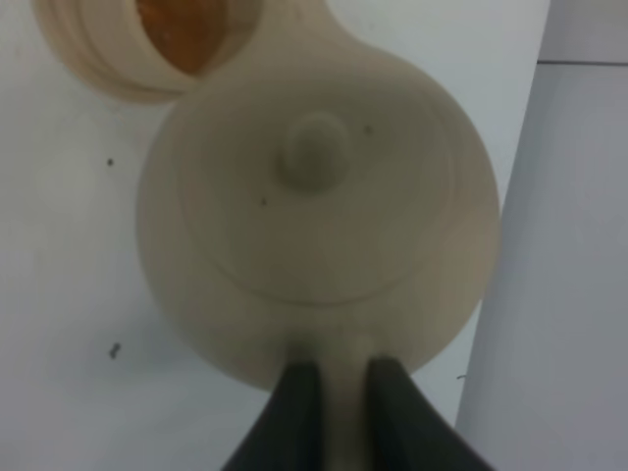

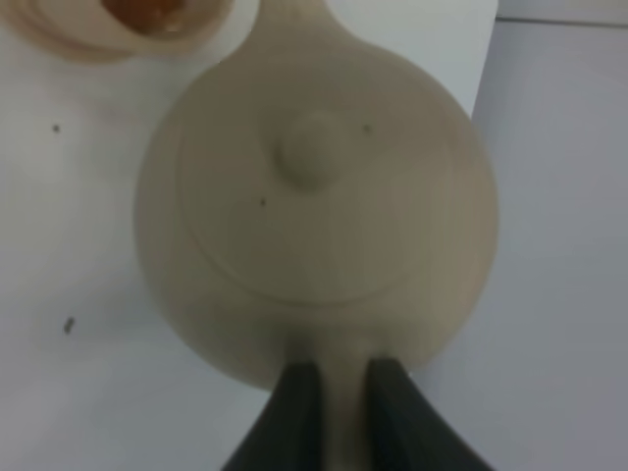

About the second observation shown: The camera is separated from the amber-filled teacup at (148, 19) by 205 millimetres.
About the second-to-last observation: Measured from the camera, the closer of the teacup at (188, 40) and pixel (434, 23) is the teacup at (188, 40).
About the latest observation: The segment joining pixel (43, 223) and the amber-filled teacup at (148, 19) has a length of 80 millimetres.
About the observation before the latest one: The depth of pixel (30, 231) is 206 millimetres.
